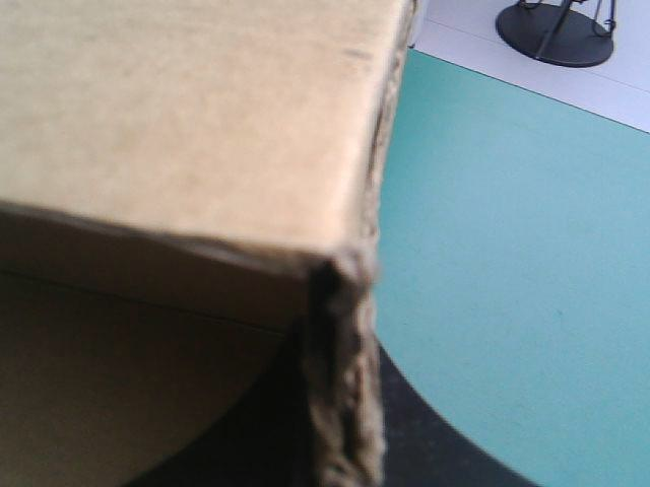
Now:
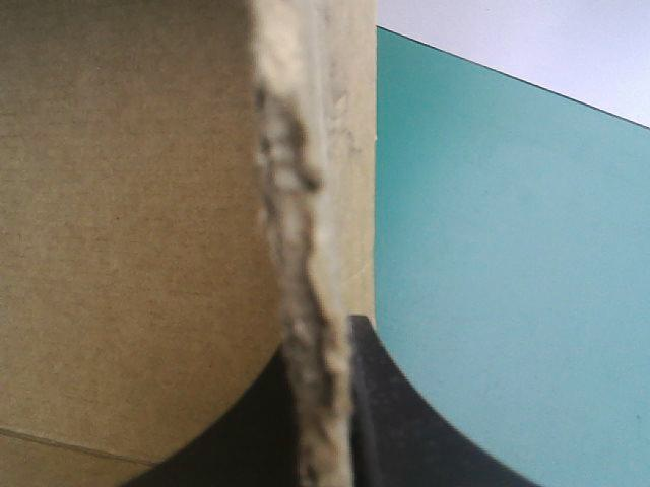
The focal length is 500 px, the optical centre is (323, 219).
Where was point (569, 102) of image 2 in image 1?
[464, 68]
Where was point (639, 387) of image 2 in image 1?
[545, 281]
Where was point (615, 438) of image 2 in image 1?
[527, 326]
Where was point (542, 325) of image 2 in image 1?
[448, 228]
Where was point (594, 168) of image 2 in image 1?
[489, 114]
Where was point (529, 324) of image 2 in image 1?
[435, 227]
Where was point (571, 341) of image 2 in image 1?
[476, 242]
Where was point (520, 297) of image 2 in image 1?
[426, 206]
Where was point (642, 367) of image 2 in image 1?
[546, 266]
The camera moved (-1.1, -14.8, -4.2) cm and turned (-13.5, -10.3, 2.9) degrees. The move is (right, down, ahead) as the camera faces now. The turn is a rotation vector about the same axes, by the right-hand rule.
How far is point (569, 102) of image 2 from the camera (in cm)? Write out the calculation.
Match in image 1: (464, 68)
Lens distortion: small
Without the rotation = (464, 68) rotated by (13.5, 10.3, -2.9) degrees = (578, -103)
Disparity in y = -103 - 102 = -205 px
Pixels from centre = -103 - 219 = -322 px
Depth = (focal length · move down - pixels from centre · move ahead) / disparity = (500 · (-14.8) - (-322) · (-4.2)) / (-205) = (-7400 - 1352.4) / (-205) = -8752.4 / (-205) = 42.7 cm
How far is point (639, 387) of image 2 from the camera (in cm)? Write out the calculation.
Match in image 1: (545, 281)
Lens distortion: small
Without the rotation = (545, 281) rotated by (13.5, 10.3, -2.9) degrees = (664, 148)
Disparity in y = 148 - 387 = -239 px
Pixels from centre = 148 - 219 = -71 px
Depth = (focal length · move down - pixels from centre · move ahead) / disparity = (500 · (-14.8) - (-71) · (-4.2)) / (-239) = (-7400 - 298.2) / (-239) = -7698.2 / (-239) = 32.2 cm
